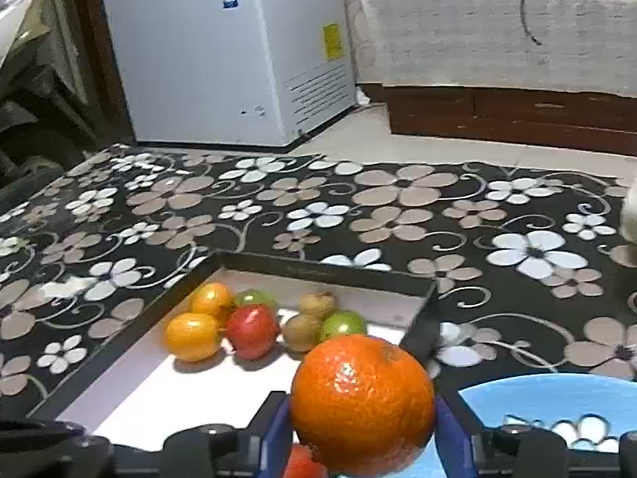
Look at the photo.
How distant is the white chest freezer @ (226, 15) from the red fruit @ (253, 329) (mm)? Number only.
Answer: 1769
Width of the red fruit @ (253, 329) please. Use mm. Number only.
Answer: 33
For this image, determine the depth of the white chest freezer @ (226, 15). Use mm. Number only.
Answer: 1838
